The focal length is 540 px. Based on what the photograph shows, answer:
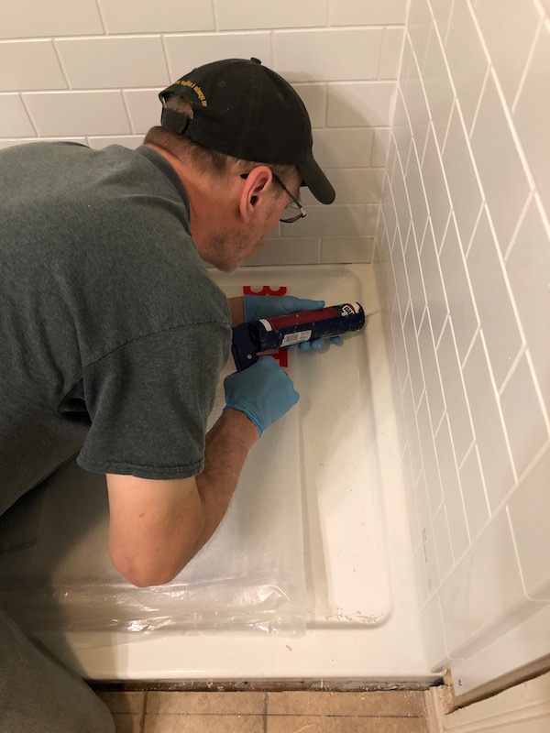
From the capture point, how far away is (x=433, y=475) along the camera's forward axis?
885 mm

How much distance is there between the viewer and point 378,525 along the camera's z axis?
42.7 inches

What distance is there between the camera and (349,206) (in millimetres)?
1320

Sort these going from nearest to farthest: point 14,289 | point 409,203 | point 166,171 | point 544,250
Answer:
point 544,250 → point 14,289 → point 166,171 → point 409,203

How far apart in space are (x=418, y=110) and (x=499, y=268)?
0.48m

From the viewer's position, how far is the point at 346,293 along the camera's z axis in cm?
143

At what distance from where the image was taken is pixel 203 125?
2.74ft

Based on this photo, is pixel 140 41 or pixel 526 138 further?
pixel 140 41

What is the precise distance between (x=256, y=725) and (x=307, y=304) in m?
0.88

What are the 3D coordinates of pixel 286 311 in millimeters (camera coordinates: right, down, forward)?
(28, -135, 1319)

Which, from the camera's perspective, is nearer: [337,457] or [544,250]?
[544,250]

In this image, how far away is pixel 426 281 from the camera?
0.88 m

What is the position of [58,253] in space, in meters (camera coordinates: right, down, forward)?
(-0.25, -0.13, 0.63)

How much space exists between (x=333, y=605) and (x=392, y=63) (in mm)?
1035

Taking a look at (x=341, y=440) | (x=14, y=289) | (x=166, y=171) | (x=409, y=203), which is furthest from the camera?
(x=341, y=440)

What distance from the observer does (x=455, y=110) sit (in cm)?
69

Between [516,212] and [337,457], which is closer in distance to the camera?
[516,212]

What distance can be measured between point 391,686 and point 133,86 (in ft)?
4.12

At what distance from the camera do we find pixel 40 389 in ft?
2.29

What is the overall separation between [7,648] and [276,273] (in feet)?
3.37

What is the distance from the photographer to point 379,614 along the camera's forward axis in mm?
986

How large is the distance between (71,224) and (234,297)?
750mm

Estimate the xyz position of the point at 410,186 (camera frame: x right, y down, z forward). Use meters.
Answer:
(0.25, -0.33, 0.99)
